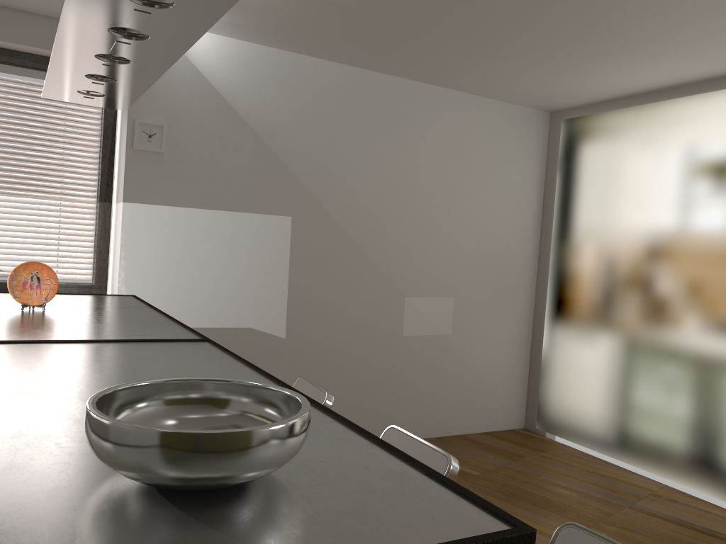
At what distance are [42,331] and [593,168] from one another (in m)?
4.22

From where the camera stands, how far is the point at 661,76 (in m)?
4.18

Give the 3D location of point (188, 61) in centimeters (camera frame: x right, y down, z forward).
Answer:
(-108, -131, 391)

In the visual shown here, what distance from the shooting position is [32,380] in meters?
1.38

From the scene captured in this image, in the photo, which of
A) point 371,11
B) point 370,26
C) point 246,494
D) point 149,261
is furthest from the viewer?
point 149,261

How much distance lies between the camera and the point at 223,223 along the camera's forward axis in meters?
4.08

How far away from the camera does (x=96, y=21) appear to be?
157 centimetres

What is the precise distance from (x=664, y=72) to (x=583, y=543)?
141 inches

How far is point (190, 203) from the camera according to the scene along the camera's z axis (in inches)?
156

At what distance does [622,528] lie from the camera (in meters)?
3.55

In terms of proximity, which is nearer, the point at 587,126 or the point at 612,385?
the point at 612,385

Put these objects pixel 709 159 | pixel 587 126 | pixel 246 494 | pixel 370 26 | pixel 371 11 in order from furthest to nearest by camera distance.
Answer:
pixel 587 126
pixel 709 159
pixel 370 26
pixel 371 11
pixel 246 494

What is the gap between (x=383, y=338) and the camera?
15.5ft

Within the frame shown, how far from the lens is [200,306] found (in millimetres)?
4046

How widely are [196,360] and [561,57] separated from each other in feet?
10.5

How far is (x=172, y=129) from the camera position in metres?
3.88

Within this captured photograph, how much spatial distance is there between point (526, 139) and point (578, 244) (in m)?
0.99

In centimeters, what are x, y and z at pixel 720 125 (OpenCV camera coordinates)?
(232, -95, 407)

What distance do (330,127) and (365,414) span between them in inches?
83.3

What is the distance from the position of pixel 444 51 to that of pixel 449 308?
6.53ft

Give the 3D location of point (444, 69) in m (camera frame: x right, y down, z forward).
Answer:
(0.56, -1.41, 4.36)

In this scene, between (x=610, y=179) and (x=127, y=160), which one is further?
(x=610, y=179)

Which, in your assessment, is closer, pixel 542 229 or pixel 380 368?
pixel 380 368
